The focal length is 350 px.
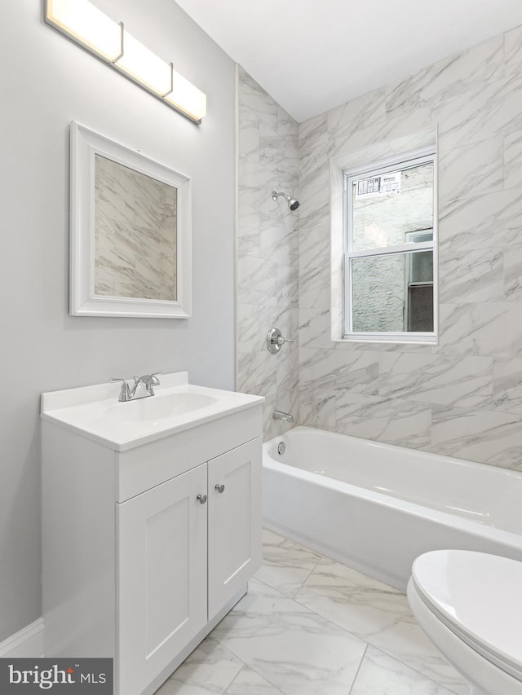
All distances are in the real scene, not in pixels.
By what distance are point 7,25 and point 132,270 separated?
804mm

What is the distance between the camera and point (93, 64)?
4.27ft

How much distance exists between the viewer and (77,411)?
1.20 metres

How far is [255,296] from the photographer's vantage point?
2176 millimetres

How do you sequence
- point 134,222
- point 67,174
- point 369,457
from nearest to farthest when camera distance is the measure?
1. point 67,174
2. point 134,222
3. point 369,457

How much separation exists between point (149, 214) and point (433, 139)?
1739 mm

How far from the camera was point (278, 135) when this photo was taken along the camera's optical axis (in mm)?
2357

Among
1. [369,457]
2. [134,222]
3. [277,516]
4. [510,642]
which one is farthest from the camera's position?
[369,457]

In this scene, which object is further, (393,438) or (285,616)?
(393,438)

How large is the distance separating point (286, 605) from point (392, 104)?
2.73 m

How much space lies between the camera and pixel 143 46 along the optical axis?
142 centimetres

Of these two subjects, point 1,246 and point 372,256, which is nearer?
point 1,246

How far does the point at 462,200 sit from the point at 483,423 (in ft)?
4.04

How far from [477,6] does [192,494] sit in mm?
2466

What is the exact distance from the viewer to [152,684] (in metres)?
1.09

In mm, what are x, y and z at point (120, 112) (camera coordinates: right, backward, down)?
(-552, -1389, -925)

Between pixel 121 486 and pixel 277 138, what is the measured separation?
7.60ft

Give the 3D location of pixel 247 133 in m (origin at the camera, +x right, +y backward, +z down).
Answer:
(-0.08, -2.07, -1.26)

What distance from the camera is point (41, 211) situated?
117 centimetres

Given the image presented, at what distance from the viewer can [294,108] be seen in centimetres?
241

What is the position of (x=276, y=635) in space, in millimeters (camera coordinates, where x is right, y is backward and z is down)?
(58, -1301, 1062)

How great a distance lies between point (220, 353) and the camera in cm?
192

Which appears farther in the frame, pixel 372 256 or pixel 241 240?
pixel 372 256
